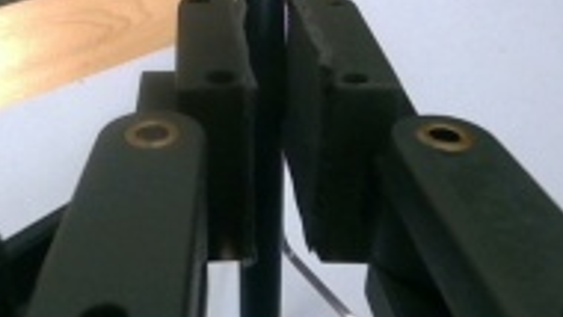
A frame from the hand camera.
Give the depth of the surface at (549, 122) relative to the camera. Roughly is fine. Its depth is about 31cm.
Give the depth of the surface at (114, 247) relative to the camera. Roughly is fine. Its depth is about 6cm.
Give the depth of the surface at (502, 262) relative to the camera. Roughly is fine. Its depth is about 6cm.
